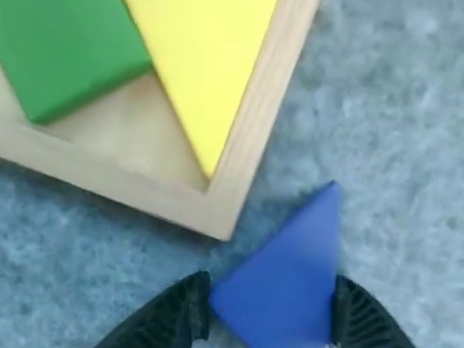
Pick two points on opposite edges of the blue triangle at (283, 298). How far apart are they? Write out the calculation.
True span: about 3.1 cm
Edge pixels: (212, 293), (331, 302)
Apparent span = sqrt((331 - 212)^2 + (302 - 293)^2) = 119 px
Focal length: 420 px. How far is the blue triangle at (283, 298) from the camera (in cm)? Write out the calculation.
Depth = focal length * true span / apparent span = 420 * 3.1 / 119 = 10.9 cm
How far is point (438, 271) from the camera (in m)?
0.12
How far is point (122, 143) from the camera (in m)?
0.12
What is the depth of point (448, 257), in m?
0.12
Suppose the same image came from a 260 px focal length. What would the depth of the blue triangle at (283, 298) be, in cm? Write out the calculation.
Depth = focal length * true span / apparent span = 260 * 3.1 / 119 = 6.8 cm
